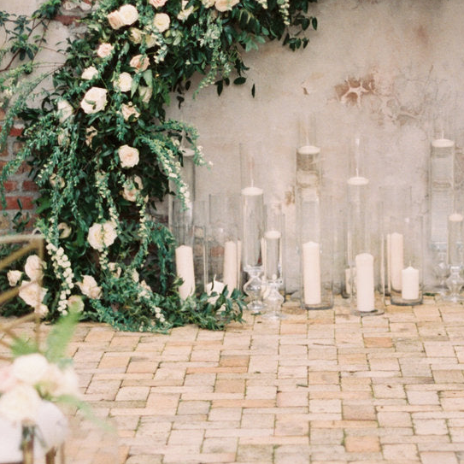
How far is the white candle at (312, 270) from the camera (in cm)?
630.1
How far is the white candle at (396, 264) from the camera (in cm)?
642.6
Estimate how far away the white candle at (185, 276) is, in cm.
623.8
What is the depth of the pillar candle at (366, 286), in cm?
621.5
